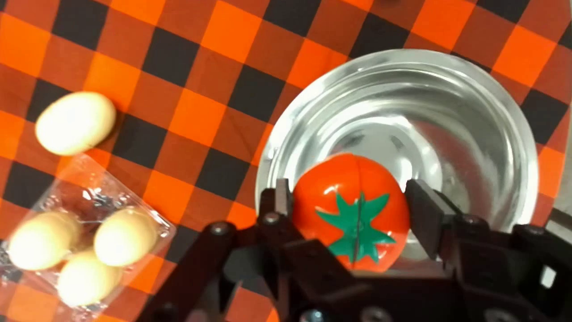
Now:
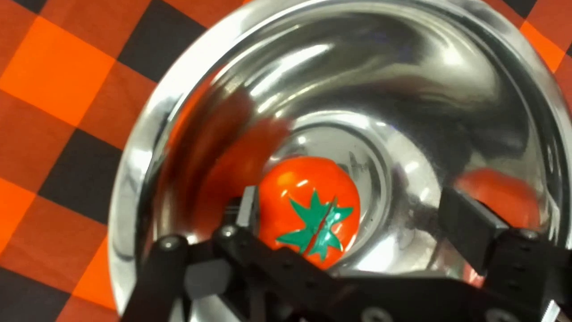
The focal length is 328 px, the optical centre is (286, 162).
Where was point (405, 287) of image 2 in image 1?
on the gripper
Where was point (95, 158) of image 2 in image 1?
[222, 163]
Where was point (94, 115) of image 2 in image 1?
[218, 139]
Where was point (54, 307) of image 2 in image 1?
hidden
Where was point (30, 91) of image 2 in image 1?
[184, 129]
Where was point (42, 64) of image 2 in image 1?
[189, 114]
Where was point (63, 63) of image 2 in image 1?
[199, 111]
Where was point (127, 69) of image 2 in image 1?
[233, 110]
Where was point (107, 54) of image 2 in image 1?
[221, 103]
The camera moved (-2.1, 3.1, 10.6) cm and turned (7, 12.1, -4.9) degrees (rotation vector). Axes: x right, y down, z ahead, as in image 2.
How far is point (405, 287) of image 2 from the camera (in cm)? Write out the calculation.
Match in image 1: it moves with the camera, so can't triangulate
Depth: about 9.3 cm
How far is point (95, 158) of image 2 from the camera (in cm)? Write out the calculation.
Match in image 1: (222, 163)
Lens distortion: small
Corrected for the turn = (222, 163) rotated by (-7, -12.1, 4.9) degrees = (143, 196)
Disparity in x = 143 - 95 = 48 px
Pixels from centre = 143 - 286 = -143 px
Depth = (focal length * move right - pixels from centre * move ahead) / disparity = (328 * (-2.1) - (-143) * 10.6) / 48 = (-688.8 - (-1515.8)) / 48 = 827 / 48 = 17.2 cm
